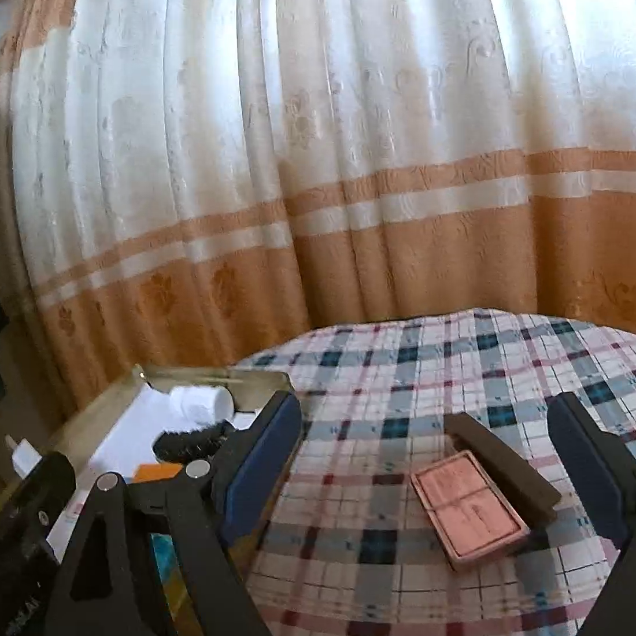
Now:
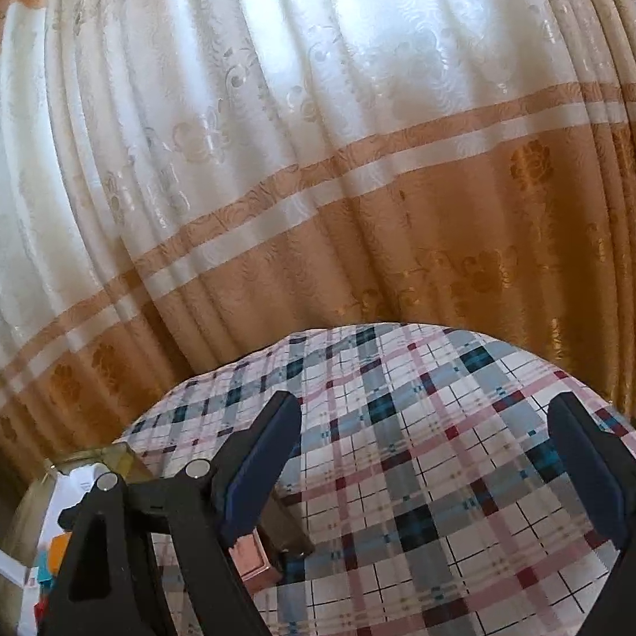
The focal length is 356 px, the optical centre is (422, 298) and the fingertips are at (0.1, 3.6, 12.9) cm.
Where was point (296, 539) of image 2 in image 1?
[558, 500]
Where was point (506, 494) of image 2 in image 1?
out of view
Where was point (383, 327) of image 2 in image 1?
[577, 323]
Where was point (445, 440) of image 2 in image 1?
out of view
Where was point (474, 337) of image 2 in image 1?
out of view
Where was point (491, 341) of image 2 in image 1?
out of view
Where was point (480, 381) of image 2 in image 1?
out of view
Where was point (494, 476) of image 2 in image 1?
out of view
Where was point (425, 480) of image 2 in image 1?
out of view
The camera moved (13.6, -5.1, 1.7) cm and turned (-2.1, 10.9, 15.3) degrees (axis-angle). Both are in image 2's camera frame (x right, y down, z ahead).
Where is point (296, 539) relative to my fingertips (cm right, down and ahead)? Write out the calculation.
Same point in image 1: (558, 500)
Lens distortion: too large to triangulate
Depth by eye ≈ 15.5 cm
Right of the camera ≈ -7.0 cm
Down from the camera ≈ 13.3 cm
Offset = (right, down, depth) - fingertips = (-7.0, 13.3, 15.5) - (0.1, 3.6, 12.9) = (-7.1, 9.7, 2.6) cm
Would closing now pinch that exact spot? no
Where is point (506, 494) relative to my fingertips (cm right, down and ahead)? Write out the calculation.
Same point in image 1: out of view, so can't triangulate
Depth by eye ≈ 16.1 cm
Right of the camera ≈ 4.4 cm
Down from the camera ≈ 10.2 cm
Offset = (right, down, depth) - fingertips = (4.4, 10.2, 16.1) - (0.1, 3.6, 12.9) = (4.3, 6.6, 3.2) cm
Would closing now pinch that exact spot? no
